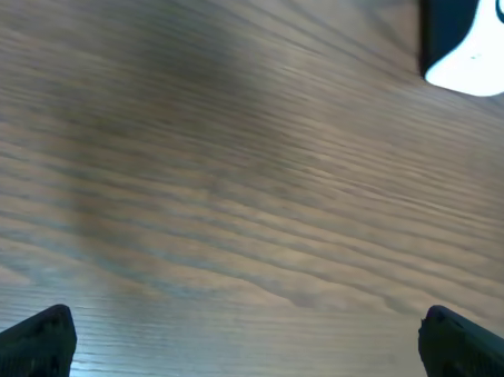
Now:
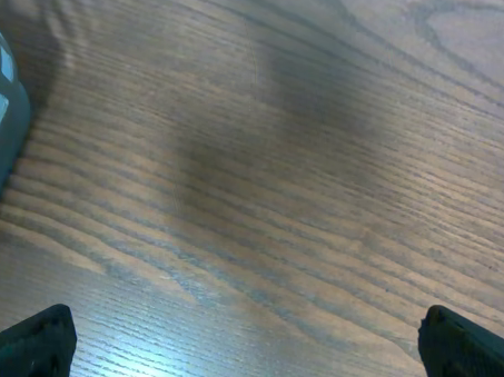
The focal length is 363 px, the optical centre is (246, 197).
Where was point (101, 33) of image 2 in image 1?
out of view
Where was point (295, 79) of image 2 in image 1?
[116, 23]
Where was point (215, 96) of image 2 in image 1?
[18, 45]
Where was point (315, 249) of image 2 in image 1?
[160, 204]
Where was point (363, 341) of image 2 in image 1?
[220, 286]
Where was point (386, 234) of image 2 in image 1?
[232, 178]
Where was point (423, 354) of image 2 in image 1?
on the gripper
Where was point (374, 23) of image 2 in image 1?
out of view
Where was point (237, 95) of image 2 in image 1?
[47, 43]
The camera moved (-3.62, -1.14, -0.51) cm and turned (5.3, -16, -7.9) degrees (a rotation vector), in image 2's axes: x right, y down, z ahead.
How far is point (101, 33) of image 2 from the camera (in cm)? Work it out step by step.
Same point in image 1: out of view, so can't triangulate
Depth: about 25.2 cm
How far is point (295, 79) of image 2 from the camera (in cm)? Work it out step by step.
Same point in image 1: (116, 23)
Lens distortion: small
Corrected for the turn = (116, 23) rotated by (-5.3, 16, 7.9) degrees = (245, 62)
Disparity in x = 245 - 295 = -50 px
Pixels from centre = 245 - 246 = -1 px
Depth = (focal length * move right - pixels from centre * move ahead) / disparity = (363 * (-3.62) - (-1) * (-0.51)) / (-50) = (-1314.06 - 0.51) / (-50) = -1314.57 / (-50) = 26.3 cm
